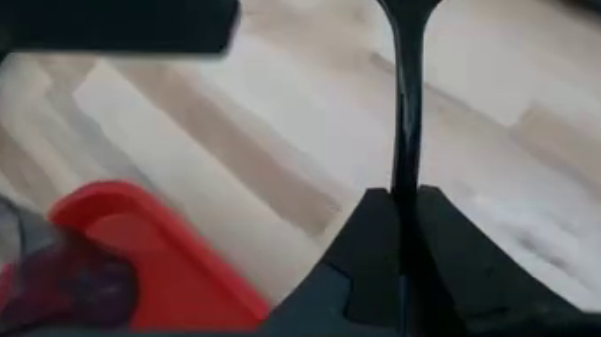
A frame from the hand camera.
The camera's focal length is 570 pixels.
excess range of point [64, 195] relative to point [362, 50]:
6.4 cm.
point [594, 95] depth value:
33.0 cm.
farther from viewpoint point [436, 232] vs point [531, 265]:
Point [531, 265].
